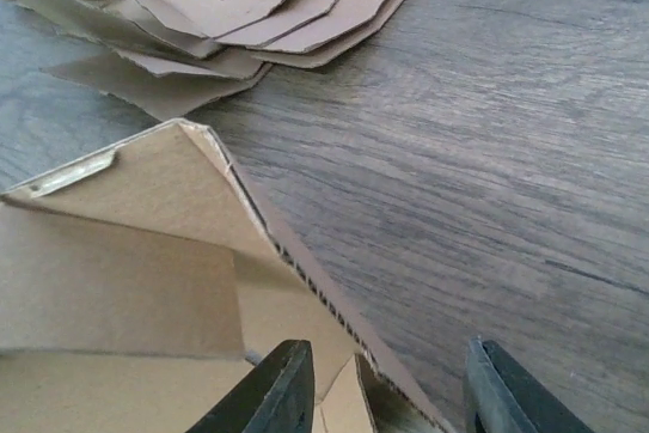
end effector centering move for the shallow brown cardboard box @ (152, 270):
4.7 centimeters left / 2.0 centimeters up
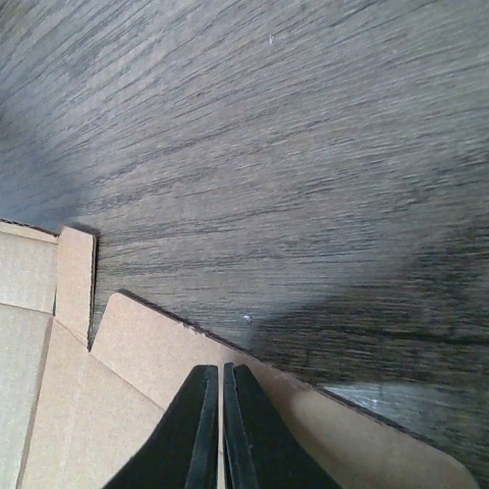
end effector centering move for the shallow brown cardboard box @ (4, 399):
9.0 centimeters left / 5.7 centimeters down
